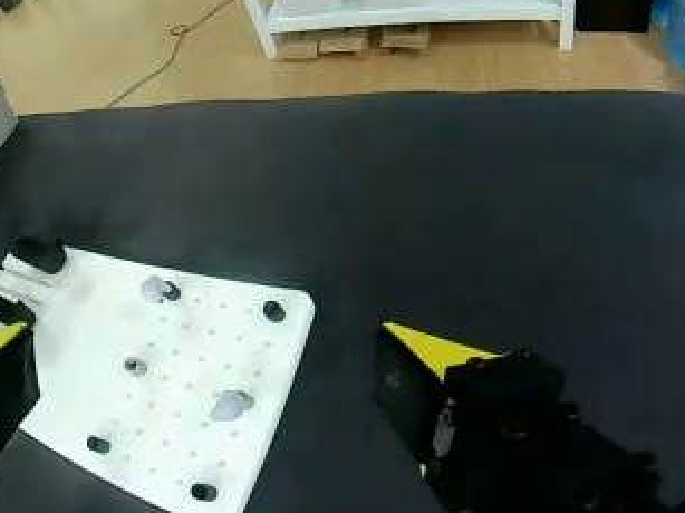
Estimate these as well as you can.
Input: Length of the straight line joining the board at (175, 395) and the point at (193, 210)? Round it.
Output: 0.15 m
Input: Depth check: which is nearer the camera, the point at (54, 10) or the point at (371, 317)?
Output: the point at (371, 317)
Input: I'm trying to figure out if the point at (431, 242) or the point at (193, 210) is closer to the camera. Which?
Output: the point at (431, 242)
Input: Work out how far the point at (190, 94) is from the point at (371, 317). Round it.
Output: 1.66 m
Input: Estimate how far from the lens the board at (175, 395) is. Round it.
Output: 0.28 m
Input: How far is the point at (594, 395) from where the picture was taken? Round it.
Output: 0.24 m
